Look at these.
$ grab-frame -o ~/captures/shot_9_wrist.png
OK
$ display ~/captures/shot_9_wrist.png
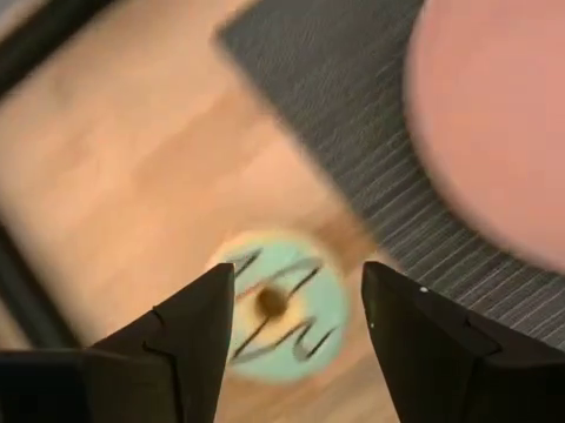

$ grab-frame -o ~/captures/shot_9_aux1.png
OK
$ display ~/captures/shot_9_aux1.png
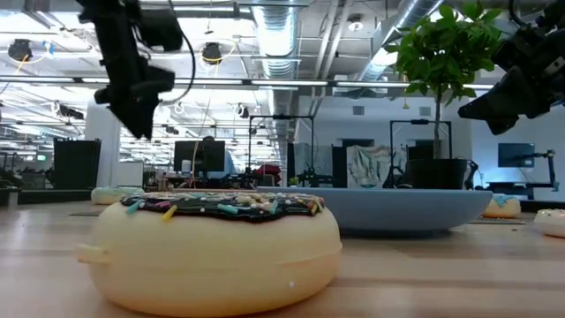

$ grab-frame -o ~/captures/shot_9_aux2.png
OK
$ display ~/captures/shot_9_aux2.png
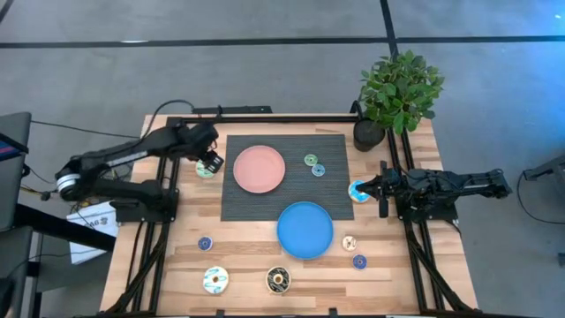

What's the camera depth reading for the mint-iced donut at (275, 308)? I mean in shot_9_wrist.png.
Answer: 21.1cm
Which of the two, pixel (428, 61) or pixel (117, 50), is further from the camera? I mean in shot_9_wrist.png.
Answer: Pixel (117, 50)
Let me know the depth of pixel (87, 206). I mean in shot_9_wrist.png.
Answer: 22.3cm
